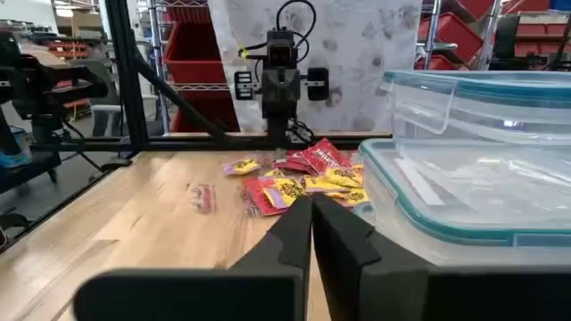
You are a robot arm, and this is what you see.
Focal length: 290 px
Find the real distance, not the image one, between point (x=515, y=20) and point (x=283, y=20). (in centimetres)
381.2
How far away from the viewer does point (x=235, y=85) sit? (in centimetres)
58.1
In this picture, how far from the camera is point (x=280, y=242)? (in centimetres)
6.7
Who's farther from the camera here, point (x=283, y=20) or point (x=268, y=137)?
point (x=283, y=20)
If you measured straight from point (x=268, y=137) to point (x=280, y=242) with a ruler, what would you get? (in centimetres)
70.9
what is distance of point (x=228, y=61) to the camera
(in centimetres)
113.3
